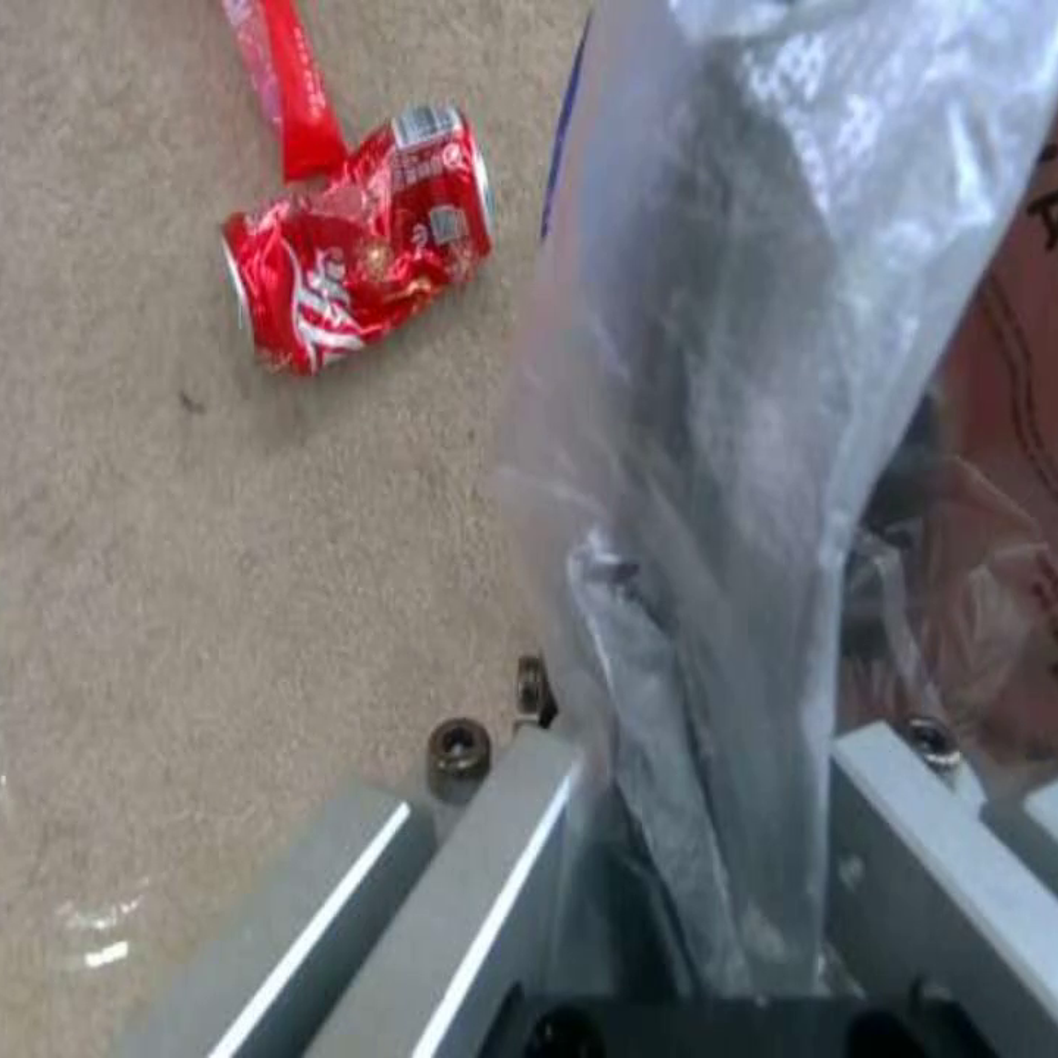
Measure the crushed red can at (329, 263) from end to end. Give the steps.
Physical size ~ 12.9 cm
Endpoints: (241, 317), (485, 169)
Apparent size = sqrt((485 - 241)**2 + (317 - 169)**2) = 285 px
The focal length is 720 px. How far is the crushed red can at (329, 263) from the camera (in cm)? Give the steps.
Distance from the camera = focal length * physical size / apparent size = 720 * 12.9 / 285 = 32.6 cm
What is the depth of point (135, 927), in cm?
33.3
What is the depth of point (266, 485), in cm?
35.8
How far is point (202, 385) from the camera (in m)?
0.349
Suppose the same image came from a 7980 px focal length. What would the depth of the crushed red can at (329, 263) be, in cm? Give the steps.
Distance from the camera = focal length * physical size / apparent size = 7980 * 12.9 / 285 = 361.2 cm
